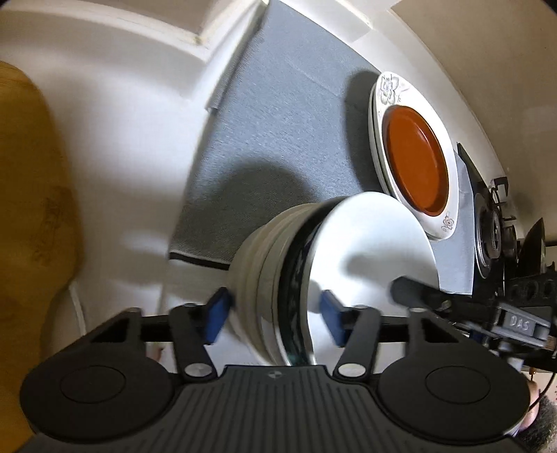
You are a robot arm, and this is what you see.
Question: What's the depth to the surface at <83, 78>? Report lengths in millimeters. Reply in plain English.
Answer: Close to 127 mm.

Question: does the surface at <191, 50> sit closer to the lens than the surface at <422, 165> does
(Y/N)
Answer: Y

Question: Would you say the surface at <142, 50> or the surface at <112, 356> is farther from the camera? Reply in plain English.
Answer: The surface at <142, 50> lies farther out.

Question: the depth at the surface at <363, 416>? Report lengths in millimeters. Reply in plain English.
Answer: 43 mm, roughly.

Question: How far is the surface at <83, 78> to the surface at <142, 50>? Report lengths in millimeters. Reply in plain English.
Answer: Estimated: 57 mm.

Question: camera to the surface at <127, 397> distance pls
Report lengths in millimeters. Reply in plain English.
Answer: That's 46 mm.

